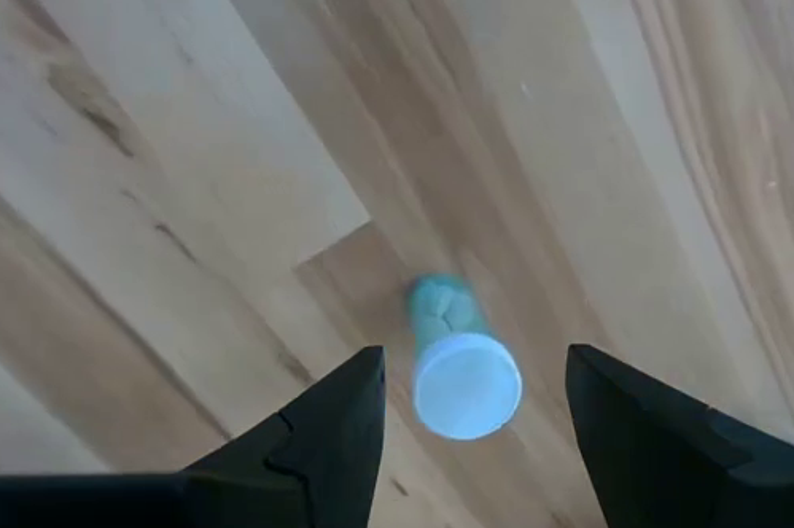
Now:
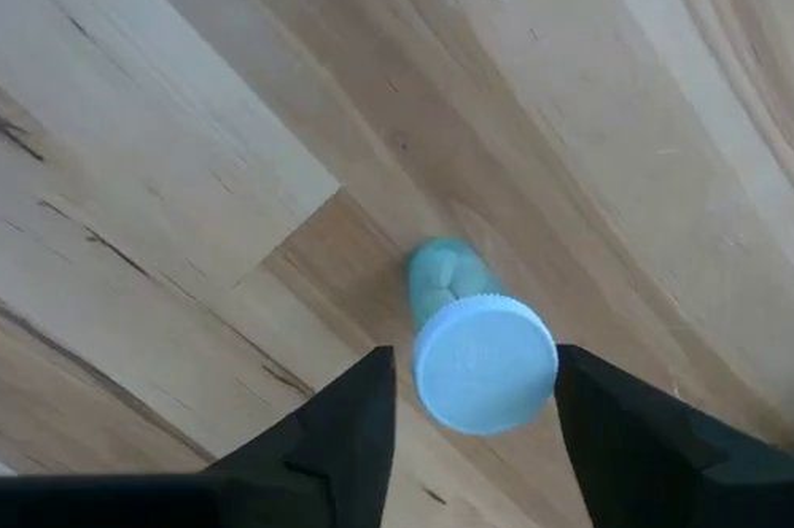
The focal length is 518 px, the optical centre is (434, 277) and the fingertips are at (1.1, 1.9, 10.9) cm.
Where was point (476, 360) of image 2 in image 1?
[464, 382]
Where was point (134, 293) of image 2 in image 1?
[186, 279]
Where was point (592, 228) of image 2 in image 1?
[569, 286]
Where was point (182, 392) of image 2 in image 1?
[205, 365]
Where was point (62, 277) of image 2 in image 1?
[129, 256]
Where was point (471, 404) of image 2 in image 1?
[451, 416]
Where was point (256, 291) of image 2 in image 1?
[284, 291]
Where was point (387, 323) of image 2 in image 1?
[386, 335]
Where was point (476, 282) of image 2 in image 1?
[467, 316]
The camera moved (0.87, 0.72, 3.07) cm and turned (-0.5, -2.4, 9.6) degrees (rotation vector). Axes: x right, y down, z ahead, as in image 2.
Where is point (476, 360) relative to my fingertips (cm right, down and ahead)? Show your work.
Match in image 1: (464, 382)
Lens distortion: small
With the camera's turn undone = (464, 382) rotated by (0.5, 2.4, -9.6) degrees = (502, 369)
Shift in x = 502 − 476 = 26 px
Pixels from centre = 502 − 434 = 68 px
Depth = (focal length × move right − pixels from centre × move ahead) / shift = (518 × 0.87 − 68 × 3.07) / 26 = (450.66 − 208.76) / 26 = 241.9 / 26 = 9.3 cm
Right of the camera = (x − centre x) × depth / focal length = (476 − 434) × 9.3 / 518 = 0.8 cm
Down from the camera = (y − centre y) × depth / focal length = (360 − 277) × 9.3 / 518 = 1.5 cm
From the fingertips = (right, down, depth) − fingertips = (0.8, 1.5, 9.3) − (1.1, 1.9, 10.9) = (-0.3, -0.4, -1.6) cm
Would the fingertips close on that exact spot? yes
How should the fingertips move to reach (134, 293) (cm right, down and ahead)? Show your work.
Match in image 1: (186, 279)
Lens distortion: small
With the camera's turn undone = (186, 279) rotated by (0.5, 2.4, -9.6) degrees = (215, 313)
Shift in x = 215 − 134 = 81 px
Pixels from centre = 215 − 434 = -219 px
Depth = (focal length × move right − pixels from centre × move ahead) / shift = (518 × 0.87 − (-219) × 3.07) / 81 = (450.66 − (-672.33)) / 81 = 1122.99 / 81 = 13.9 cm
Right of the camera = (x − centre x) × depth / focal length = (134 − 434) × 13.9 / 518 = -8.1 cm
Down from the camera = (y − centre y) × depth / focal length = (293 − 277) × 13.9 / 518 = 0.4 cm
From the fingertips = (right, down, depth) − fingertips = (-8.1, 0.4, 13.9) − (1.1, 1.9, 10.9) = (-9.2, -1.5, 3.0) cm
Would the fingertips close on that exact spot? no
